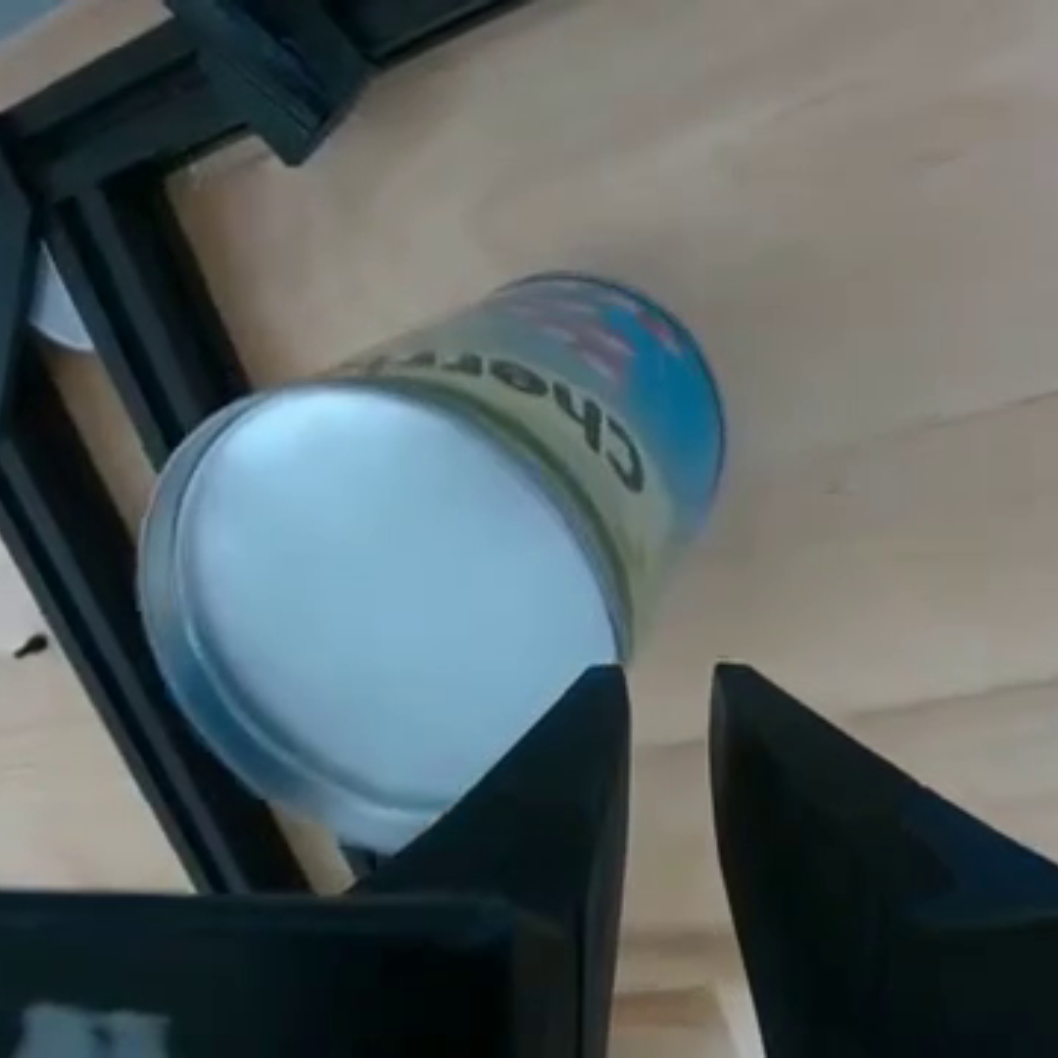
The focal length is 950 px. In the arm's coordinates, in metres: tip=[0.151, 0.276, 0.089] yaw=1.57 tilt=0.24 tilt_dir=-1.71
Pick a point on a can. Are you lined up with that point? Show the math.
Can: pixel (430, 512)
Spot straight below the gripper: (734, 485)
Error right in the image ≈ -0.029 m
Error up in the image ≈ 0.020 m (as if seen from straight overhead; perspective puts the point's pixel below the landing spot)
Image right, in the arm's axes = (cos(yaw), sin(yaw)) = (cos(1.57), sin(1.57)) = (0.001, 1.000)
Image up, in the arm's axes = (-sin(yaw), cos(yaw)) = (-1.000, 0.001)
Move = error right × image right + error up × image up = -0.029 × (0.001, 1.000) + 0.020 × (-1.000, 0.001) = (-0.020, -0.029) m
Target = tip + move = (0.151, 0.276) + (-0.020, -0.029) = (0.131, 0.247) m
Length of the move = √((-0.020)² + (-0.029)²) = 0.035 m
Lined up (within 0.02 m)? 0.035 ≥ 0.02, so no
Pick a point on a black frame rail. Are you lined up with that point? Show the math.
Black frame rail: pixel (51, 171)
Spot straight below the gripper: (734, 485)
Error right in the image ≈ -0.145 m
Error up in the image ≈ 0.066 m
Image right, in the arm's axes = (cos(yaw), sin(yaw)) = (cos(1.57), sin(1.57)) = (0.001, 1.000)
Image up, in the arm's axes = (-sin(yaw), cos(yaw)) = (-1.000, 0.001)
Move = error right × image right + error up × image up = -0.145 × (0.001, 1.000) + 0.066 × (-1.000, 0.001) = (-0.066, -0.145) m
Target = tip + move = (0.151, 0.276) + (-0.066, -0.145) = (0.085, 0.131) m
Length of the move = √((-0.066)² + (-0.145)²) = 0.159 m
Lined up (within 0.02 m)? 0.159 ≥ 0.02, so no
